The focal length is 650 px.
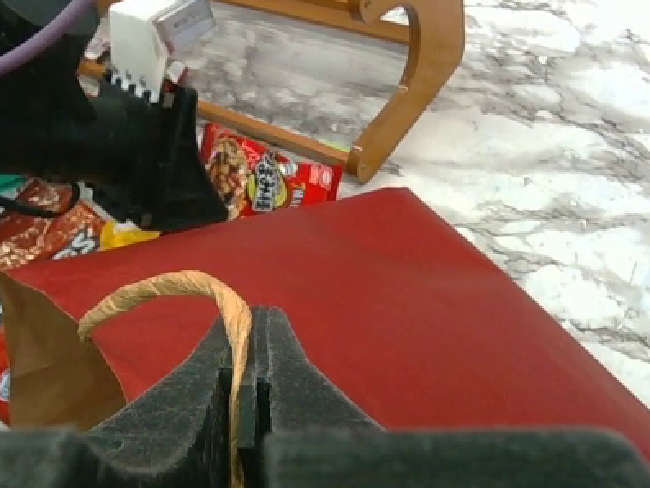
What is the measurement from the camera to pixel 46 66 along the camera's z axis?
1.023ft

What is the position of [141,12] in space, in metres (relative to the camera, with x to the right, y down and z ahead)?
(-0.110, -0.139, 0.377)

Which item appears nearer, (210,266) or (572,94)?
(210,266)

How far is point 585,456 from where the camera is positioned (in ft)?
0.12

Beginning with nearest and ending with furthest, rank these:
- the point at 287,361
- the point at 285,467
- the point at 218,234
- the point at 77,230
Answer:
1. the point at 285,467
2. the point at 287,361
3. the point at 218,234
4. the point at 77,230

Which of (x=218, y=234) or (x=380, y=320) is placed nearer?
(x=380, y=320)

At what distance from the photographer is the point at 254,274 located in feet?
1.00

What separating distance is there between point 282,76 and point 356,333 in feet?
1.49

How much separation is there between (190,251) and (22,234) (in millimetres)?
317

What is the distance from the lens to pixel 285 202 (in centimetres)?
51.5

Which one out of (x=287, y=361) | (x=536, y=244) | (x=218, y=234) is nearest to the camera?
(x=287, y=361)

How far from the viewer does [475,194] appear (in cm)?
53.7

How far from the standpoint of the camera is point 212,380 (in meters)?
0.10

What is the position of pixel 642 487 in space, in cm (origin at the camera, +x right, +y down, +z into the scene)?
(1.7, 1.3, 3.5)

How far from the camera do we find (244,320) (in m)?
0.13

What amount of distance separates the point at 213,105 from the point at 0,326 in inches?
12.21

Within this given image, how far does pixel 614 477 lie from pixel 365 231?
320 mm

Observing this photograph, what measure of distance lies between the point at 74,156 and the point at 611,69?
47.2 centimetres

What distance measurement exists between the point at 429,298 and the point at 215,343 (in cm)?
21.1

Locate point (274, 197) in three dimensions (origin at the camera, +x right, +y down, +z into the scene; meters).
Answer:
(-0.041, -0.037, 0.515)

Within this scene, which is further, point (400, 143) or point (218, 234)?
point (400, 143)

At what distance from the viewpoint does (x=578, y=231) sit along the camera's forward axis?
0.50 m

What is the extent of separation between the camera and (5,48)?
0.991ft
